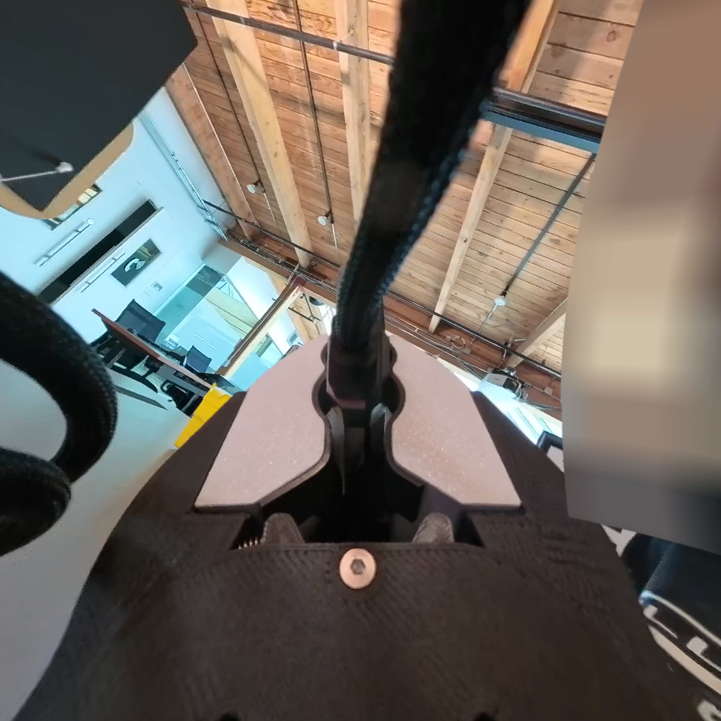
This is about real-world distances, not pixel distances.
Operator: Based on this photo, what's the distance between pixel (x=332, y=110) and pixel (x=380, y=539)?
Robot: approximately 3.75 meters
Operator: Based on this photo, what's the distance between pixel (x=458, y=471) and pixel (x=510, y=84)?
Robot: approximately 2.60 meters
Operator: Based on this photo, what's the distance between pixel (x=91, y=320) and pixel (x=429, y=228)?
Robot: approximately 4.85 meters
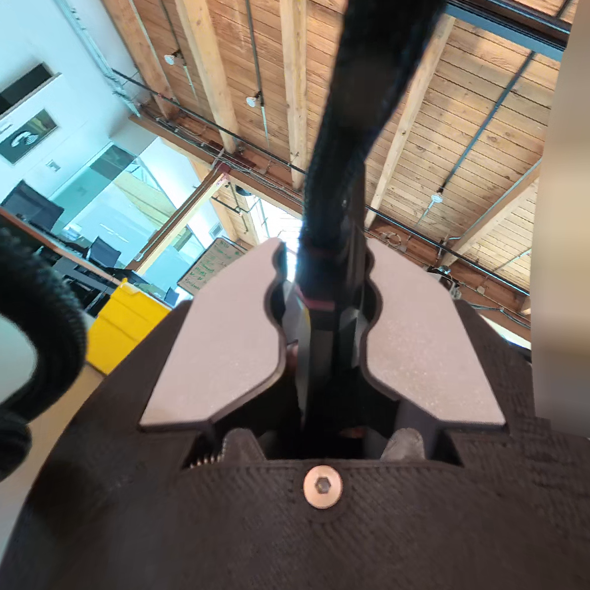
Operator: Based on this photo, what's the distance between the wooden beam ceiling at (x=315, y=6) and the yellow bin at (x=124, y=321)?
Robot: approximately 3.27 meters
Operator: Based on this photo, what's the distance between the plug at (x=322, y=321) and pixel (x=105, y=28)?
Robot: approximately 5.90 meters
Operator: Based on this photo, what's the distance between pixel (x=310, y=400) and pixel (x=369, y=179)?
Robot: approximately 4.37 meters
